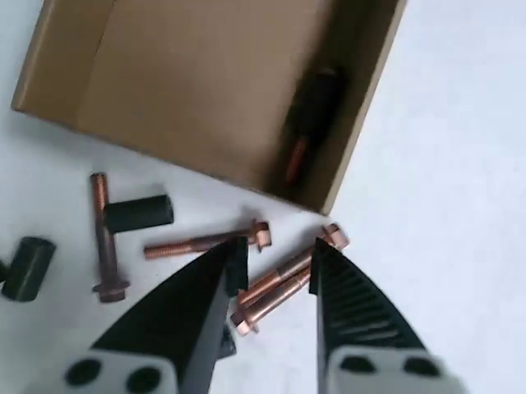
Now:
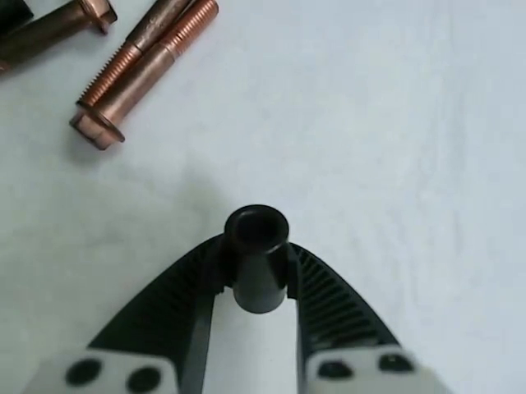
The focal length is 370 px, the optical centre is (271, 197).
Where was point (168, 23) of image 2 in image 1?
[305, 267]
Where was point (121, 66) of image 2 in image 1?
[267, 285]
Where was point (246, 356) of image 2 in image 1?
out of view
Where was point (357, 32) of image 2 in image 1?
[422, 291]
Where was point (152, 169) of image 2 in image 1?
[263, 344]
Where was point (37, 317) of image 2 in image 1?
out of view
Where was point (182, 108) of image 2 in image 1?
[293, 311]
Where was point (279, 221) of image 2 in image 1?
out of view
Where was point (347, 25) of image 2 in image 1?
[417, 284]
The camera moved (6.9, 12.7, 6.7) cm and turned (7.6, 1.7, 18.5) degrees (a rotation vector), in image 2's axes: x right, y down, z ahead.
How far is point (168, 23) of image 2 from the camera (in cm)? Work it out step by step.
Same point in image 1: (305, 267)
Lens distortion: small
Without the rotation = (305, 267) rotated by (-7.6, -1.7, -18.5) degrees = (324, 305)
Disparity in y = 305 − 23 = 282 px
Pixels from centre = 305 − 197 = 108 px
Depth = (focal length × move down − pixels from centre × move ahead) ÷ disparity = (370 × 12.7 − 108 × 6.7) ÷ 282 = (4699 − 723.6) ÷ 282 = 3975.4 ÷ 282 = 14.1 cm
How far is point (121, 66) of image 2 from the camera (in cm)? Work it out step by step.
Same point in image 1: (267, 285)
Lens distortion: small
Without the rotation = (267, 285) rotated by (-7.6, -1.7, -18.5) degrees = (293, 336)
Disparity in y = 336 − 66 = 270 px
Pixels from centre = 336 − 197 = 139 px
Depth = (focal length × move down − pixels from centre × move ahead) ÷ disparity = (370 × 12.7 − 139 × 6.7) ÷ 270 = (4699 − 931.3) ÷ 270 = 3767.7 ÷ 270 = 14.0 cm
